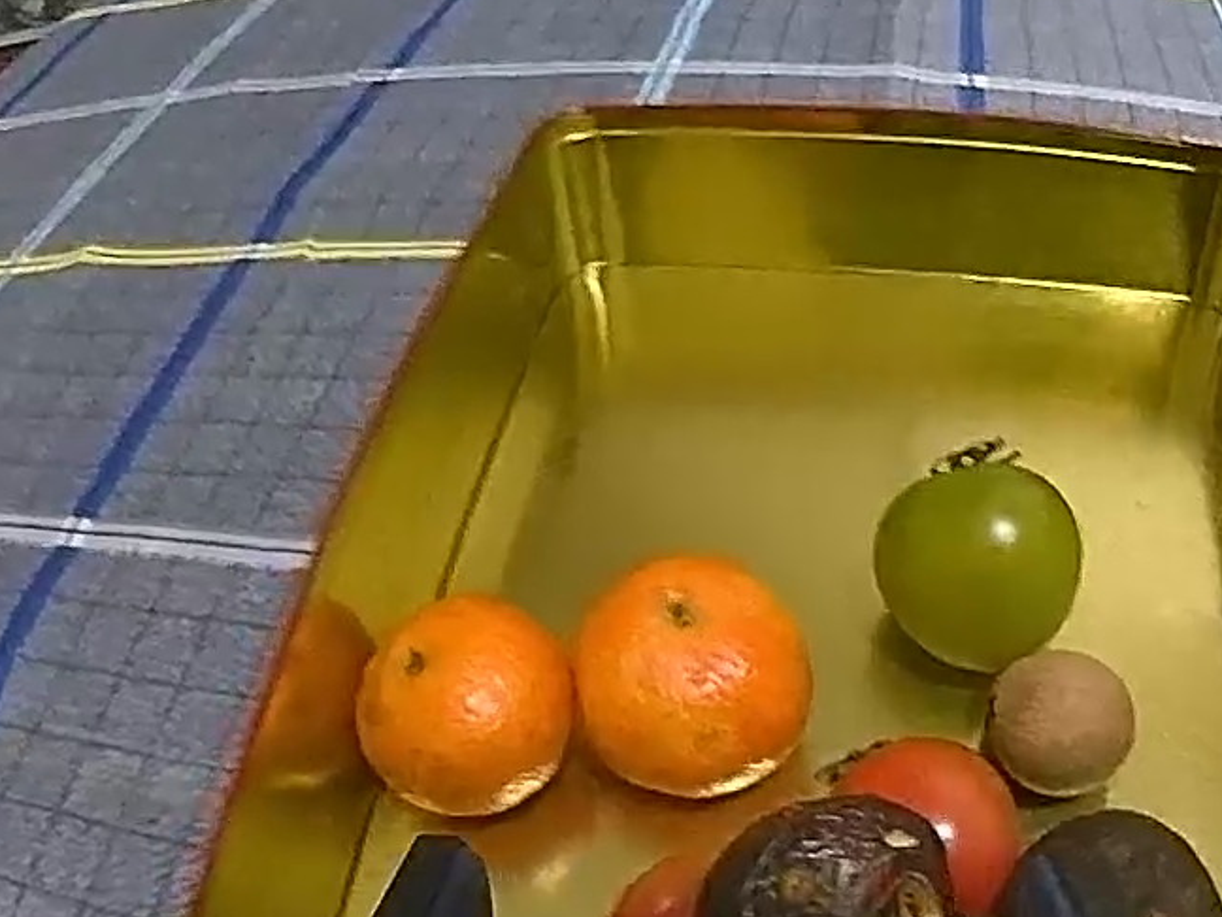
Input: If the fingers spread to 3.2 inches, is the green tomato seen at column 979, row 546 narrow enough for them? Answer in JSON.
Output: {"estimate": true}
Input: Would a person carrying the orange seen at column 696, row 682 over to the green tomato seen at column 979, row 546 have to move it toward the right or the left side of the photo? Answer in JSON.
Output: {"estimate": "right"}
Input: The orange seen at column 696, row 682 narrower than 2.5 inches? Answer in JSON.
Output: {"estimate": true}
